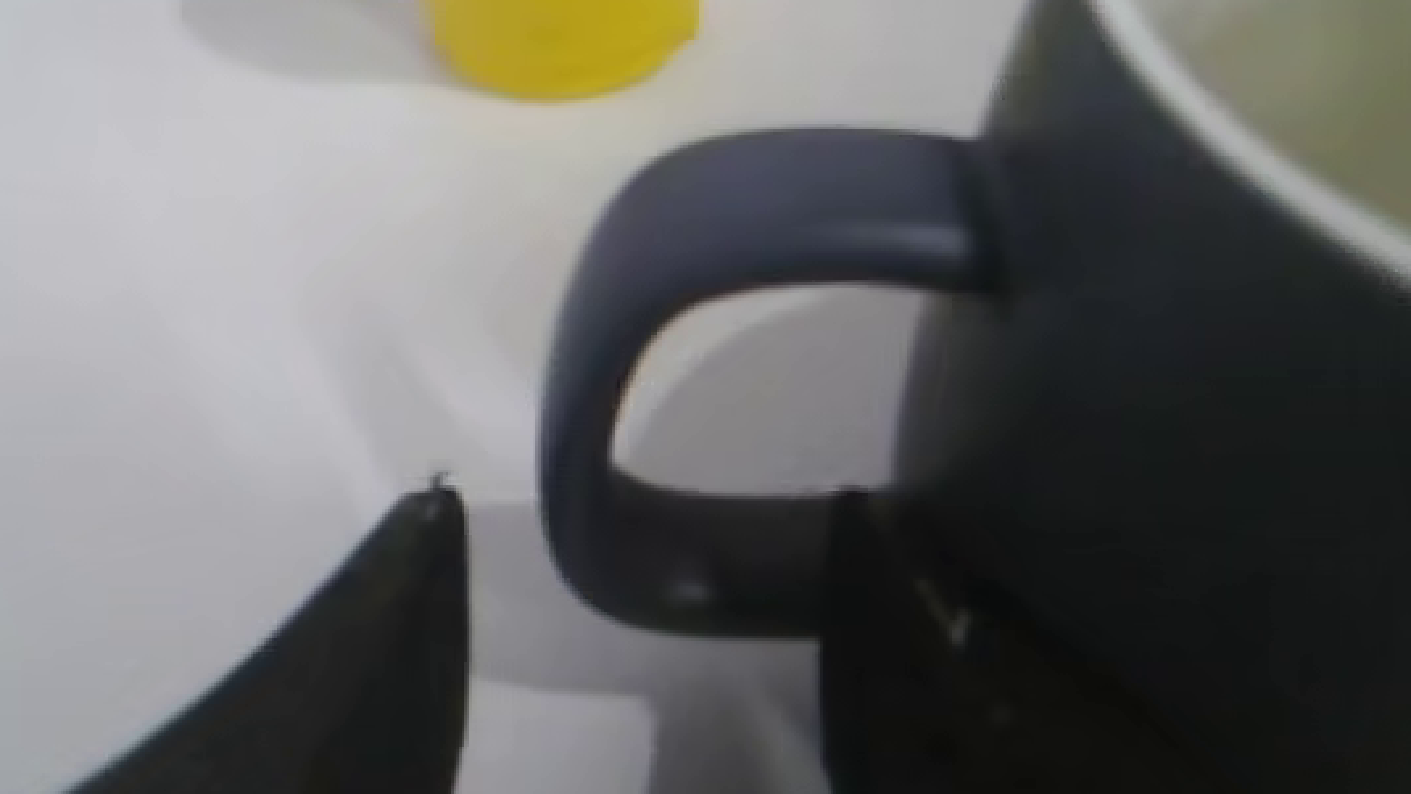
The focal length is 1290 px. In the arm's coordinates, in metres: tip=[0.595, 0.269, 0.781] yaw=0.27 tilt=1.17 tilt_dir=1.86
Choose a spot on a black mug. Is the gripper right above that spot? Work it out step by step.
Black mug: at (1180, 428)
Where the gripper would land: (644, 621)
Error right in the picture ≈ 0.033 m
Error up in the picture ≈ -0.013 m (measured in the arm's xy plane; from this camera angle, the point appears above the landing spot)
Picture right, in the arm's axes = (cos(yaw), sin(yaw)) = (cos(0.27), sin(0.27)) = (0.964, 0.267)
Picture up, in the arm's axes = (-sin(yaw), cos(yaw)) = (-0.267, 0.964)
Move = error right × picture right + error up × picture up = 0.033 × (0.964, 0.267) + (-0.013) × (-0.267, 0.964) = (0.035, -0.004) m
Target = tip + move = (0.595, 0.269) + (0.035, -0.004) = (0.630, 0.265) m
Length of the move = √(0.035² + (-0.004)²) = 0.035 m
Lined up (within 0.02 m)? 0.035 ≥ 0.02, so no
